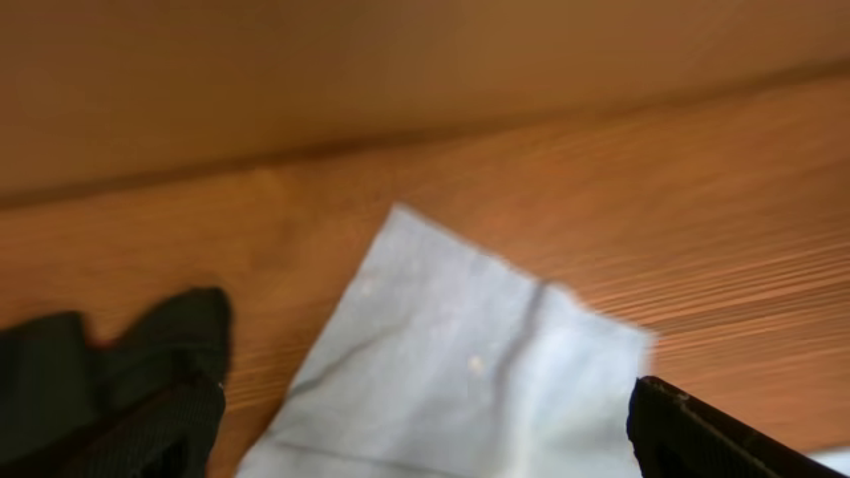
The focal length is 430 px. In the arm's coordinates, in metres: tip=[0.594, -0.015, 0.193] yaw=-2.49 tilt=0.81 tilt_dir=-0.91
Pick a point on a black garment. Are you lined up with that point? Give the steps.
Black garment: pixel (89, 432)
Going straight down, the gripper lands at: (424, 396)
Offset right in the image ≈ -0.049 m
Offset up in the image ≈ -0.007 m
Image right, in the arm's axes = (cos(yaw), sin(yaw)) = (cos(-2.49), sin(-2.49)) = (-0.795, -0.606)
Image up, in the arm's axes = (-sin(yaw), cos(yaw)) = (0.606, -0.795)
Move = offset right · image right + offset up · image up = -0.049 · (-0.795, -0.606) + (-0.007) · (0.606, -0.795) = (0.035, 0.035) m
Target = tip + move = (0.594, -0.015) + (0.035, 0.035) = (0.629, 0.020) m
Length of the move = √(0.035² + 0.035²) = 0.049 m
Lined up (within 0.02 m)? 0.049 ≥ 0.02, so no
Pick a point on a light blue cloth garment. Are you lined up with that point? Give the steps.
Light blue cloth garment: pixel (465, 380)
Going straight down, the gripper lands at: (424, 396)
Offset right in the image ≈ 0.027 m
Offset up in the image ≈ 0.011 m
Image right, in the arm's axes = (cos(yaw), sin(yaw)) = (cos(-2.49), sin(-2.49)) = (-0.795, -0.606)
Image up, in the arm's axes = (-sin(yaw), cos(yaw)) = (0.606, -0.795)
Move = offset right · image right + offset up · image up = 0.027 · (-0.795, -0.606) + 0.011 · (0.606, -0.795) = (-0.015, -0.025) m
Target = tip + move = (0.594, -0.015) + (-0.015, -0.025) = (0.579, -0.040) m
Length of the move = √((-0.015)² + (-0.025)²) = 0.029 m
Lined up (within 0.02 m)? 0.029 ≥ 0.02, so no
